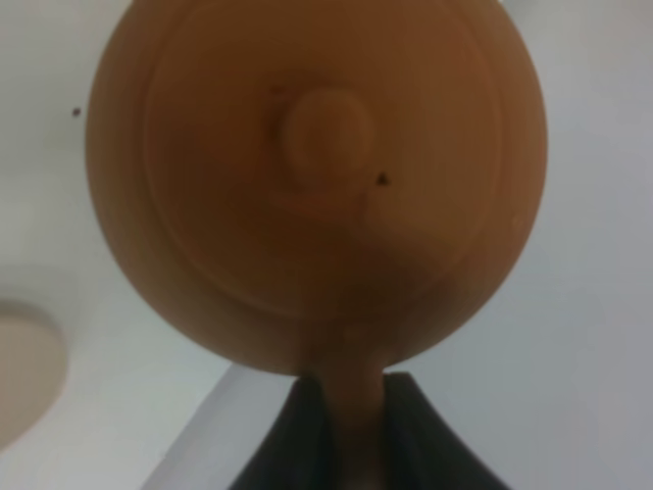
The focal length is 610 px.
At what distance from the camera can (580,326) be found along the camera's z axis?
39.4cm

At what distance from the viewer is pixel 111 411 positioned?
35.8 centimetres

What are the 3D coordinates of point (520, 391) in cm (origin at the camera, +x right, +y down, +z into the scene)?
(13.0, 9.4, 41.0)

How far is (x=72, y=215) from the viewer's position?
239 mm

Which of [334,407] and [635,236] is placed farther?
[635,236]

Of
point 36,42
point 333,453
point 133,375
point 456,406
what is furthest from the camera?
point 456,406

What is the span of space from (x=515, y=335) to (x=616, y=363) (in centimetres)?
6.4

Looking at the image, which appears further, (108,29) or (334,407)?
(108,29)

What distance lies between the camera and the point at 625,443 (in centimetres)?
40.3

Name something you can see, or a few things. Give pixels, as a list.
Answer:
- brown teapot (317, 184)

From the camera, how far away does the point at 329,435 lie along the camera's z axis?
0.331 feet

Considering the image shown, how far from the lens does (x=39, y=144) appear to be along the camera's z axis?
208 millimetres

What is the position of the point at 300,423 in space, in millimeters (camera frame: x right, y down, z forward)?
(-4, 27, 97)

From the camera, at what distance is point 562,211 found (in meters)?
0.38

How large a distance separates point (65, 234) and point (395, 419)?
18.7cm

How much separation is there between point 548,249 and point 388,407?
0.32m

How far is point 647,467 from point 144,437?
32.9 cm

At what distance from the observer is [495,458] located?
426mm
